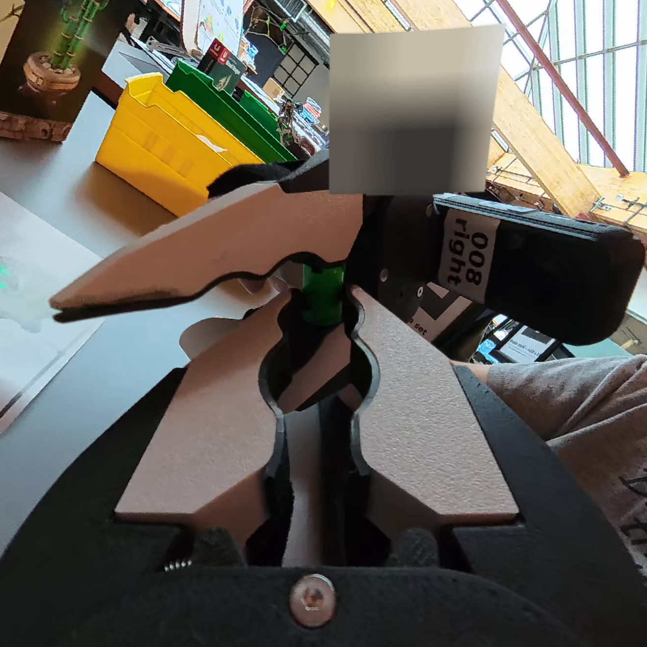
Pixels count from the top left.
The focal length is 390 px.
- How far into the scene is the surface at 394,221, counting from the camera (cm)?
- Approximately 16 centimeters.
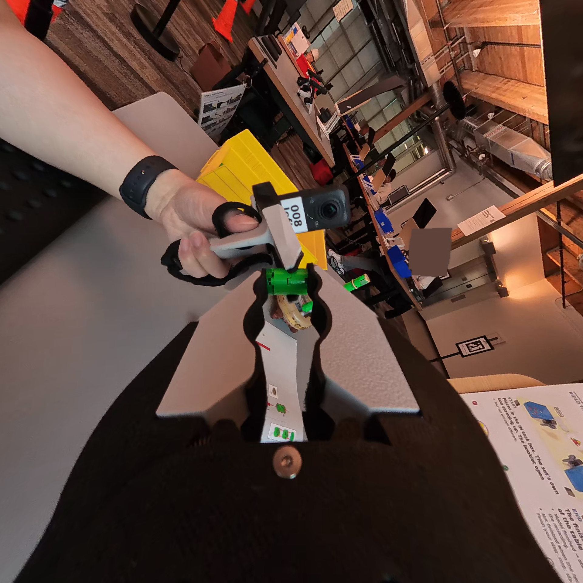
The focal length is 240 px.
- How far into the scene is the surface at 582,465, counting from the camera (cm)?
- Approximately 31 centimeters.
